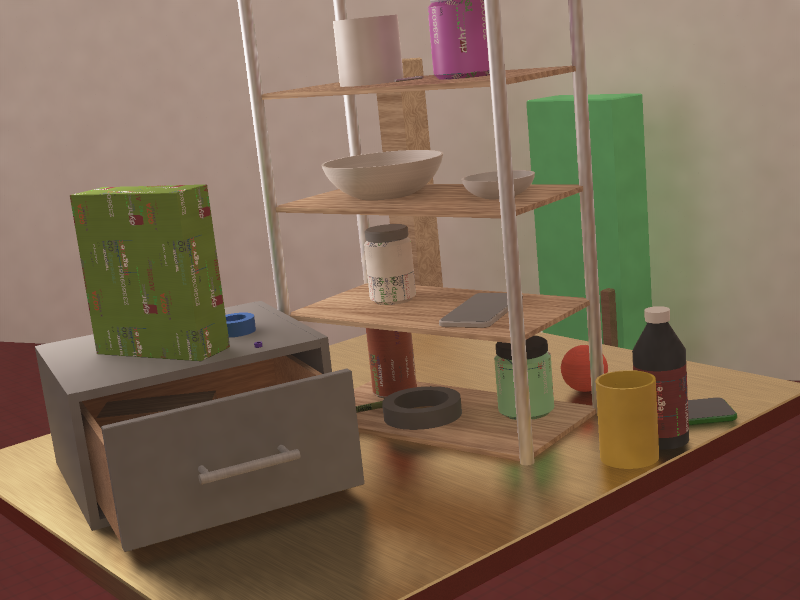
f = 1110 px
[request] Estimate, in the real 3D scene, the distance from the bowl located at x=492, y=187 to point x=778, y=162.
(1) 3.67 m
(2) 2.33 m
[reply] 2
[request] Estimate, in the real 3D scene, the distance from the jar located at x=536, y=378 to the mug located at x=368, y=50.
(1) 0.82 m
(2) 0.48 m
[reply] 2
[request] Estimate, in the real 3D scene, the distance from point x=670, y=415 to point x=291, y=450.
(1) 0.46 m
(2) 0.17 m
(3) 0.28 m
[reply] 1
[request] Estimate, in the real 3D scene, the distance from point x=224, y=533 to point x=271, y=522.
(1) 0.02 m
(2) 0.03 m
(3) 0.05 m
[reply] 3
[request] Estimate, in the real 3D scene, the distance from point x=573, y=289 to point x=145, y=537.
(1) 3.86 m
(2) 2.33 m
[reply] 2
